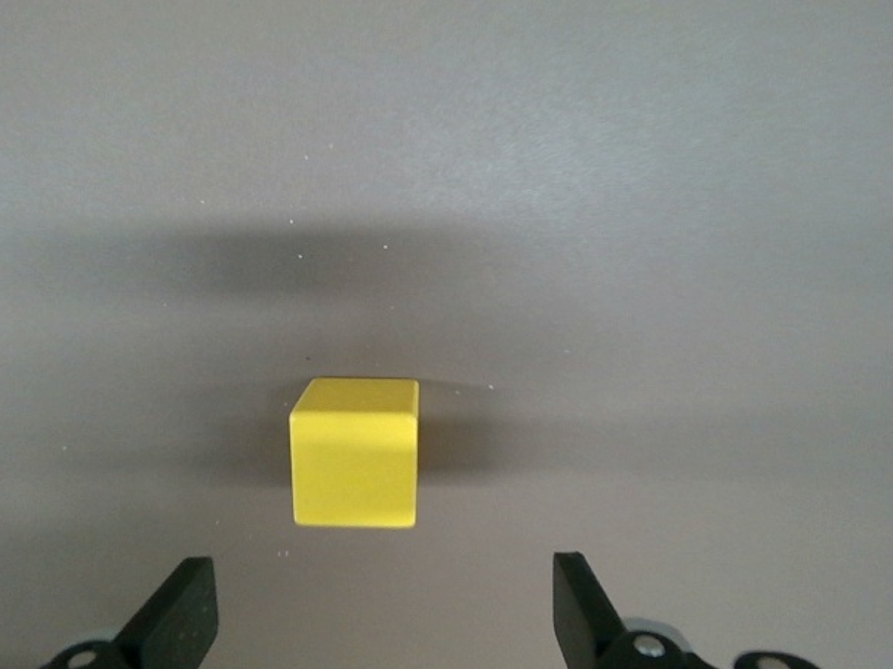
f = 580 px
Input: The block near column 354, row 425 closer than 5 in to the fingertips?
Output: yes
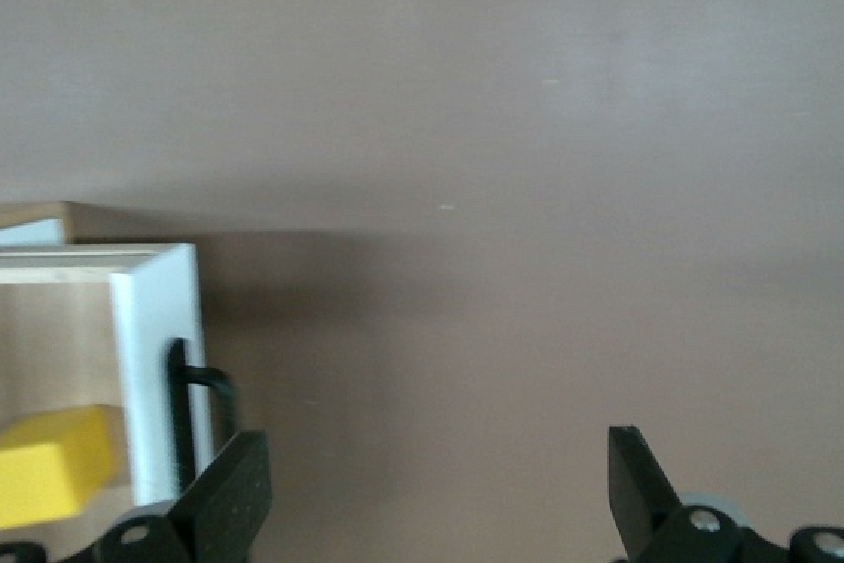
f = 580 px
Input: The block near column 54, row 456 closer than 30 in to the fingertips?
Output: yes
